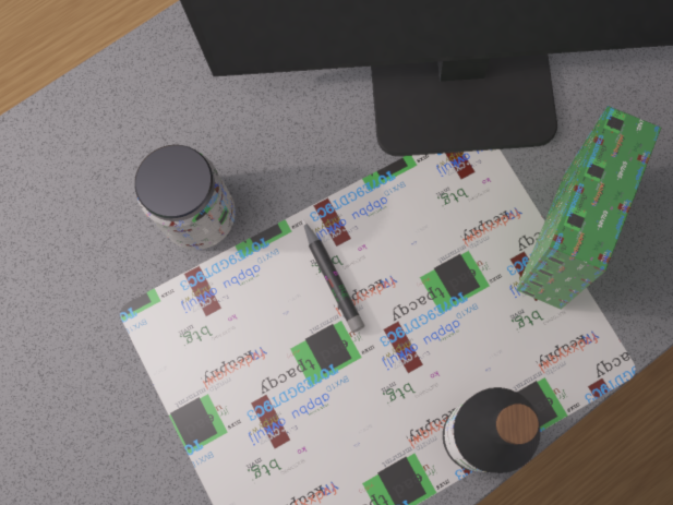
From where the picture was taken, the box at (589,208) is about 773 mm away.
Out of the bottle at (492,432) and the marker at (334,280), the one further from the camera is the marker.
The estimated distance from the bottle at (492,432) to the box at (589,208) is 238 mm.
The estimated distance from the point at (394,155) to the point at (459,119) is 91 mm.
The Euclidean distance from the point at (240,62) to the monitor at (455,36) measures 236 mm.
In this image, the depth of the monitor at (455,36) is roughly 893 mm.
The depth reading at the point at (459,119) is 1007 mm.
